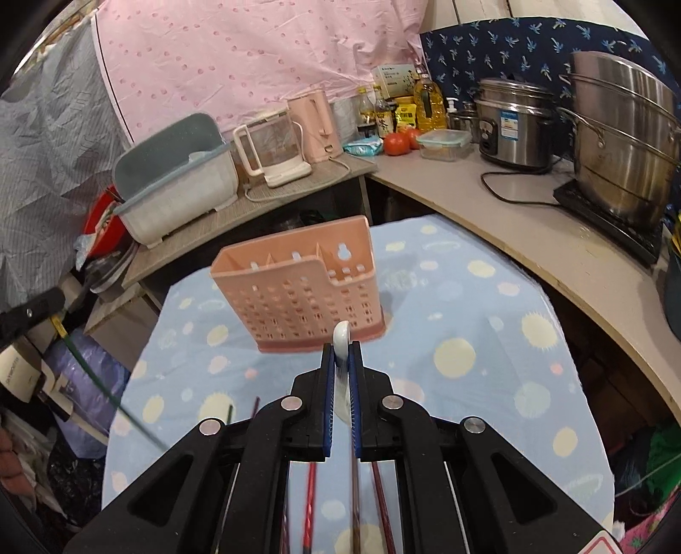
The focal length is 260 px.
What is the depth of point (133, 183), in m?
0.663
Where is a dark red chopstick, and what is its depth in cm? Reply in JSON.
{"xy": [377, 472], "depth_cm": 21.7}
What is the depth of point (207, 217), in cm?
70.3
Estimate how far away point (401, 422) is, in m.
0.065
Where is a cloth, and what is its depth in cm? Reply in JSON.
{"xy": [473, 341], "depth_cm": 30.3}
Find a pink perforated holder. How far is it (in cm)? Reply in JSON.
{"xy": [294, 283], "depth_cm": 28.2}
